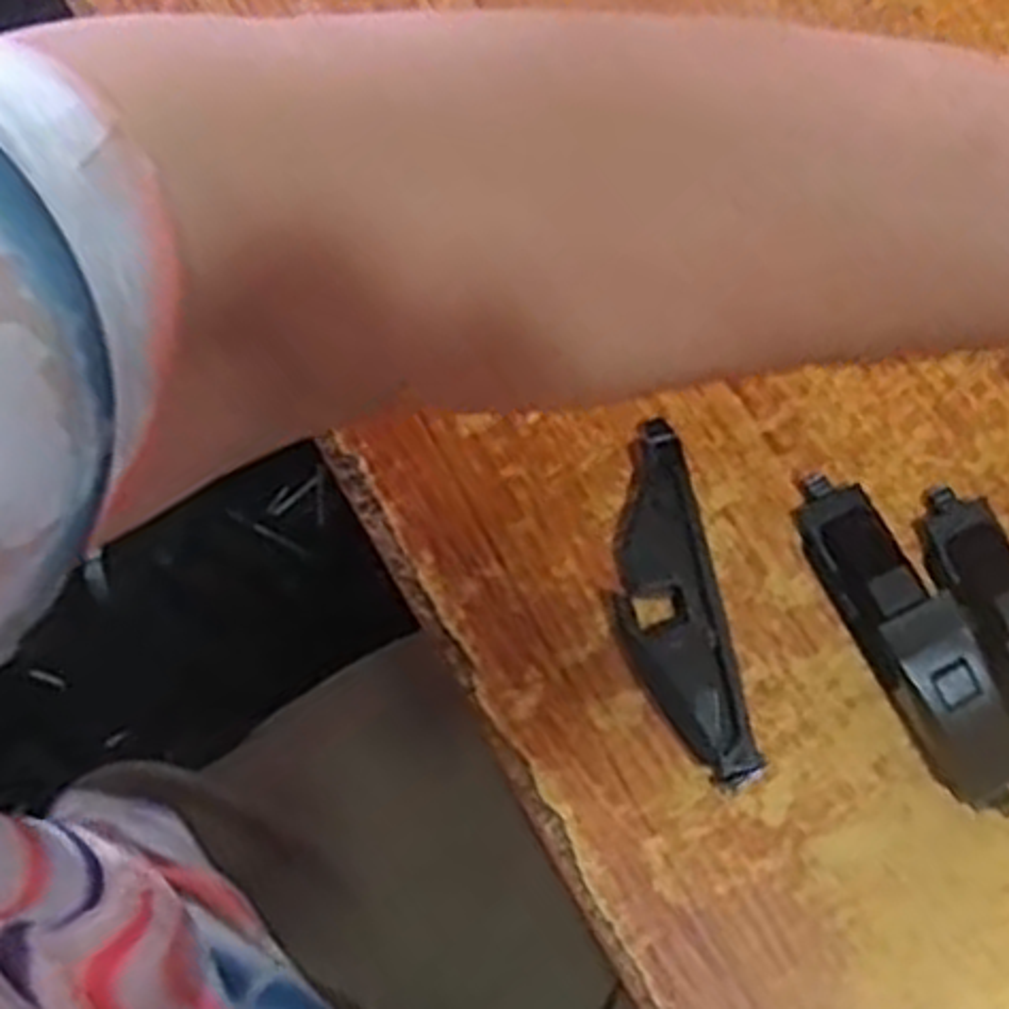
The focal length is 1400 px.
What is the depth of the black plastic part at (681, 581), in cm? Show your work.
Edge pixels: (642, 422), (736, 788)
Physical size ≈ 8.3 cm
Size in the image = √((736 - 642)² + (788 - 422)²) = 378 px
Depth = focal length · physical size / size in the image = 1400 · 8.3 / 378 = 30.7 cm
